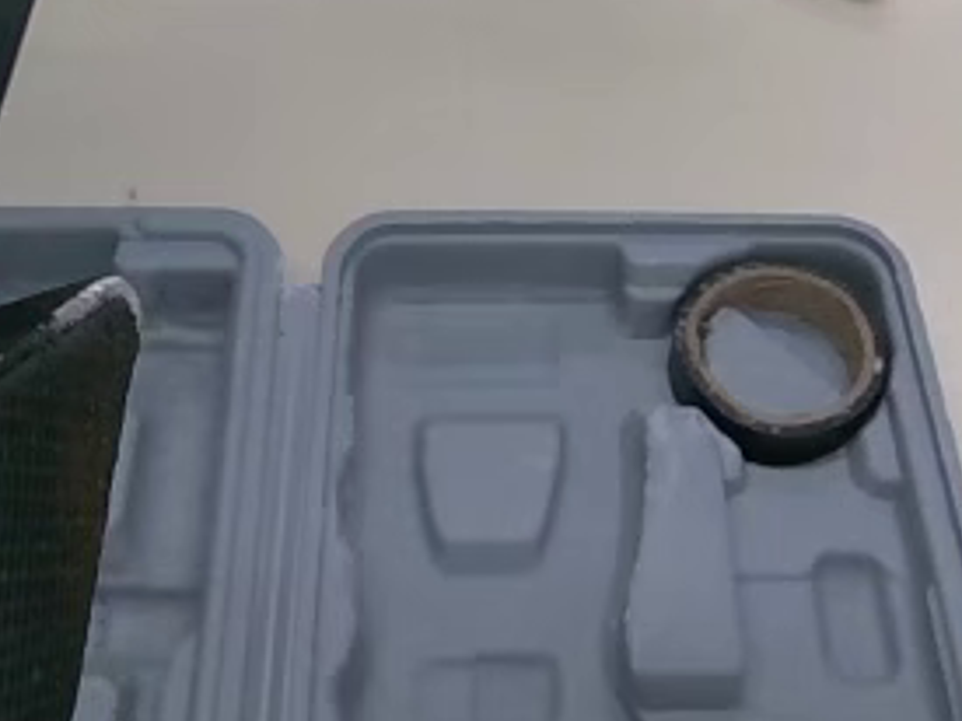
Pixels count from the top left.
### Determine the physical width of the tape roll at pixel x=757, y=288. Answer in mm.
42 mm

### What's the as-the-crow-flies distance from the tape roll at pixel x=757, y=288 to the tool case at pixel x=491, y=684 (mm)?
95 mm

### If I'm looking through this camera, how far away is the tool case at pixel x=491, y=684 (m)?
0.238 m

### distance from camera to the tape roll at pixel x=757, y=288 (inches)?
10.9 in

